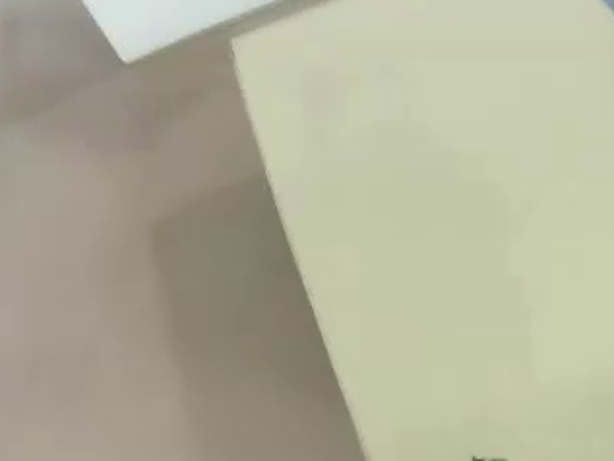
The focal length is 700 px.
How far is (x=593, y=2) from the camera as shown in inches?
14.86

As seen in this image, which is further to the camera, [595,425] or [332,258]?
[332,258]

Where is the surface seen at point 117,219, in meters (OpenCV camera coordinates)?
(-0.152, -0.009, 0.549)

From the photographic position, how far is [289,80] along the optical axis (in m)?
0.40

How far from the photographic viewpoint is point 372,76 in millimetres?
384

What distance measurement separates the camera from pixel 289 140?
1.226 ft

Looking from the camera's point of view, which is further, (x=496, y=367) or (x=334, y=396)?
(x=334, y=396)

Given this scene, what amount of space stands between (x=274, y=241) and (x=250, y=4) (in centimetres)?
27.5

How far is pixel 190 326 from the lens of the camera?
474mm

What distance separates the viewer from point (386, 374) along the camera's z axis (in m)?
0.29

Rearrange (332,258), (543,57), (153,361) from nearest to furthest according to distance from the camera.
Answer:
(332,258), (543,57), (153,361)

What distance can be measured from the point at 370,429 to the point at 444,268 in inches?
3.12

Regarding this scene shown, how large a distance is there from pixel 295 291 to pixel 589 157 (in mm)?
219

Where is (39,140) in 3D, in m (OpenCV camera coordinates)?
(-0.256, -0.086, 0.638)

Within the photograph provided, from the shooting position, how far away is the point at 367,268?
1.045 ft

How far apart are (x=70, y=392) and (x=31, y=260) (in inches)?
5.23

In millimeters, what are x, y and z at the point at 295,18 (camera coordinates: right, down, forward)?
(-10, -132, 429)

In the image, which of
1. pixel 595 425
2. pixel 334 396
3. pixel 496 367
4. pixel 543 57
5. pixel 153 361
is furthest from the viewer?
pixel 153 361

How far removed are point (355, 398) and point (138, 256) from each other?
0.927 ft

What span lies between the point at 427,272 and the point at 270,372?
0.17 meters

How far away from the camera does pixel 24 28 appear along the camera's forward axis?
2.547 ft

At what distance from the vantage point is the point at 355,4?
424 millimetres

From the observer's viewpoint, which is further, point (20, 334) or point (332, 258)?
point (20, 334)
